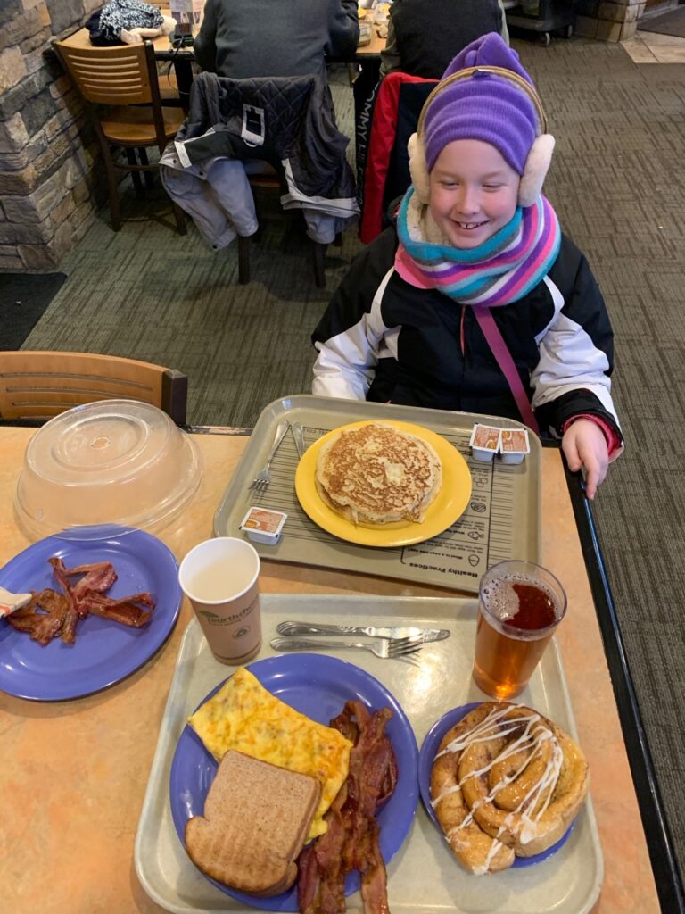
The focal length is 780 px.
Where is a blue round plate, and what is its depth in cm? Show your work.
Pixel: (427, 768)
Edges: (425, 735), (540, 862)
Size in pixels = √((540 - 425)² + (862 - 735)²) = 171 px
Physical size ≈ 18.0 cm
Depth = focal length · physical size / size in pixels = 780 · 18.0 / 171 = 82.1 cm
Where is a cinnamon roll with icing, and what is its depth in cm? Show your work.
Pixel: (505, 786)
Edges: (472, 872), (536, 711)
Size in pixels = √((536 - 472)² + (872 - 711)²) = 173 px
Physical size ≈ 16.9 cm
Depth = focal length · physical size / size in pixels = 780 · 16.9 / 173 = 76.2 cm
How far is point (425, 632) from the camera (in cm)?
92.7
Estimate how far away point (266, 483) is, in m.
1.094
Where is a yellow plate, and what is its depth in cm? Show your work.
Pixel: (400, 528)
Edges: (301, 501), (470, 490)
Size in pixels = √((470 - 301)² + (501 - 490)²) = 169 px
Physical size ≈ 22.8 cm
Depth = focal length · physical size / size in pixels = 780 · 22.8 / 169 = 105.2 cm
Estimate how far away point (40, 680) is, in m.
0.888
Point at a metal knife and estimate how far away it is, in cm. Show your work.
Pixel: (366, 629)
Edges: (276, 627), (449, 633)
Size in pixels = √((449 - 276)² + (633 - 627)²) = 173 px
Physical size ≈ 20.7 cm
Depth = focal length · physical size / size in pixels = 780 · 20.7 / 173 = 93.3 cm
